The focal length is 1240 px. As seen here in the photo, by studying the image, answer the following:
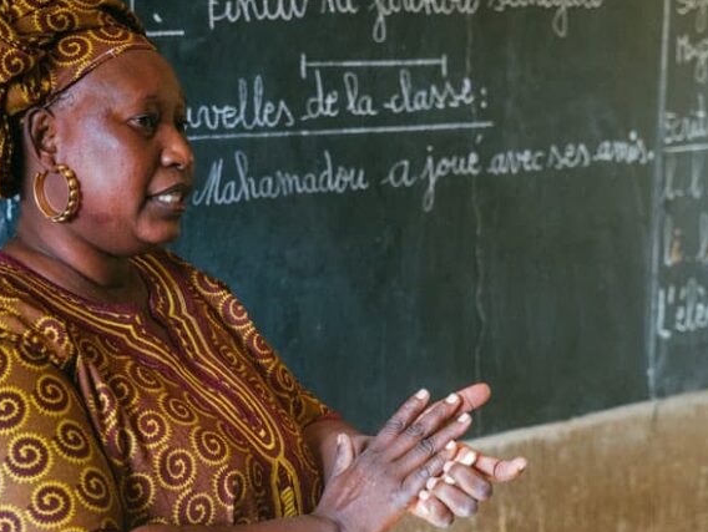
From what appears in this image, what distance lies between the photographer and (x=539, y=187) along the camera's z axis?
12.2ft

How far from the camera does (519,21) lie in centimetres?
361

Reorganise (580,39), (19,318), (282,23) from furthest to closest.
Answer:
(580,39), (282,23), (19,318)

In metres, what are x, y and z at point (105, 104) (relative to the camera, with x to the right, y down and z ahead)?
(-0.32, -0.21, 1.59)

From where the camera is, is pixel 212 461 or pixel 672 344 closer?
pixel 212 461

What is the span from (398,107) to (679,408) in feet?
5.15

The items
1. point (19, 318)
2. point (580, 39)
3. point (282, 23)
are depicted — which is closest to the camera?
point (19, 318)

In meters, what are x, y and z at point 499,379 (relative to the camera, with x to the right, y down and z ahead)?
(0.43, 0.33, 3.68)

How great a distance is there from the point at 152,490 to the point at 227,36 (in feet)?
5.47

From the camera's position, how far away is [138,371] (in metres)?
1.60

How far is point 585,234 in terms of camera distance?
12.6 ft

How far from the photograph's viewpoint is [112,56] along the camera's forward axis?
1600 millimetres

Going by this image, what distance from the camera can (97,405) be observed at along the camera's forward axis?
150 centimetres

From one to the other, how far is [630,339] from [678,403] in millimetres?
337

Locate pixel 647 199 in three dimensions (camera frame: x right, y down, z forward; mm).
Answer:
(940, -212, 4015)

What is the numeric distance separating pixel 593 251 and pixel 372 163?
36.6 inches

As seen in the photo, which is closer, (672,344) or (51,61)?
(51,61)

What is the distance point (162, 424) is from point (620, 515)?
2.82 metres

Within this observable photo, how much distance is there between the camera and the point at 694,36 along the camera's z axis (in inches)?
161

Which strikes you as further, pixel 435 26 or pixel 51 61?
pixel 435 26

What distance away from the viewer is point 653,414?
13.5 ft

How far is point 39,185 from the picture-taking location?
1.62 metres

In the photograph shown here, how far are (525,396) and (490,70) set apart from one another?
98 centimetres
